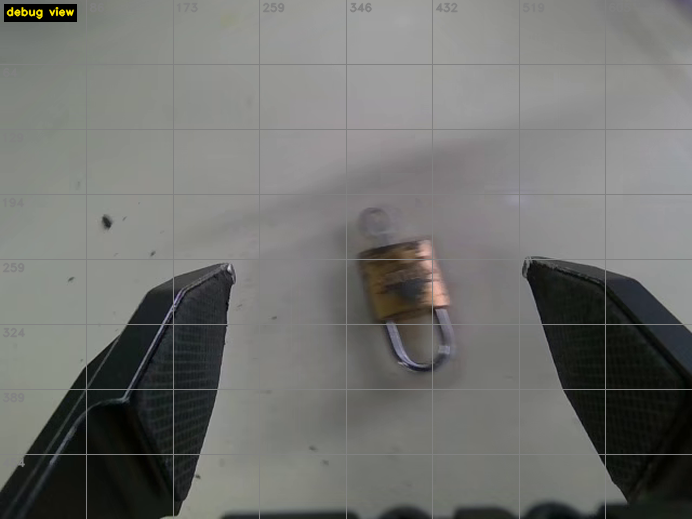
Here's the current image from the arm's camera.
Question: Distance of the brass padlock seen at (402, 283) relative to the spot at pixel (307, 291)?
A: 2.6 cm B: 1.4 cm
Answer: A

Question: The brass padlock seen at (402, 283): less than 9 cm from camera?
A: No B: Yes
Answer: A

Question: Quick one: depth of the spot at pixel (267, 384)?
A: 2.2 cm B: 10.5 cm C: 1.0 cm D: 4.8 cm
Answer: B

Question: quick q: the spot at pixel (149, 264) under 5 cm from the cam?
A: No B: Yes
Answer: A

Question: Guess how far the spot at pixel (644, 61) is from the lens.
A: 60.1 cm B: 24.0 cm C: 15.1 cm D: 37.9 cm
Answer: C

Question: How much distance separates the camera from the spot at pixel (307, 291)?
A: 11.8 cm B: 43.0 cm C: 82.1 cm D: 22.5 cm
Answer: A

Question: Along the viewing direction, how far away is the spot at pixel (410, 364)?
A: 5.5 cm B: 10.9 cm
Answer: B

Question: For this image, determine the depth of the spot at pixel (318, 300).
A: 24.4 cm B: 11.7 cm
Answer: B

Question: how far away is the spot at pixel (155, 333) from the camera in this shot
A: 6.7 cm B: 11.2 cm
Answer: A

